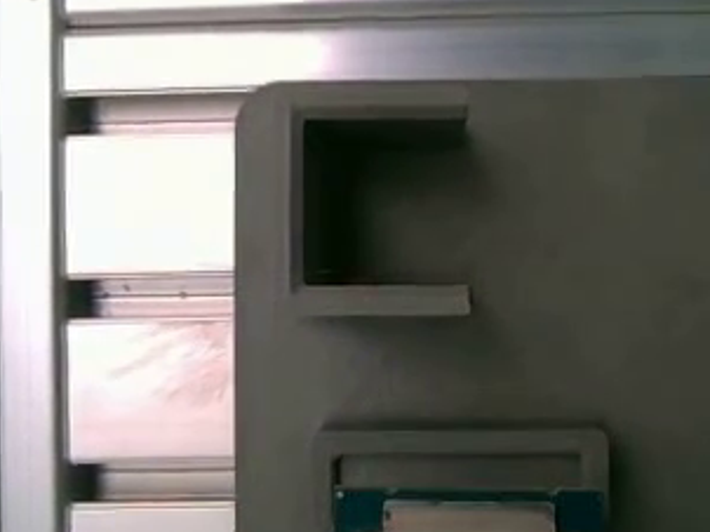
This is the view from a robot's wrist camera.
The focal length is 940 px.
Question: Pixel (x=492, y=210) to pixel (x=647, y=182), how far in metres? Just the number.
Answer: 0.033

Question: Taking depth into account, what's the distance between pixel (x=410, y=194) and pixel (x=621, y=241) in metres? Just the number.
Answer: 0.045

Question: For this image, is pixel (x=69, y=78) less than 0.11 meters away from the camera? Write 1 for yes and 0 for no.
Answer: 0

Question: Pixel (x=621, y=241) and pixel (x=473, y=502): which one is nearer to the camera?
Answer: pixel (x=473, y=502)

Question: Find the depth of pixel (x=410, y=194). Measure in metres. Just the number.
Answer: 0.195

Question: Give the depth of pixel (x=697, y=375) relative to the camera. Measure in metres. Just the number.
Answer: 0.190

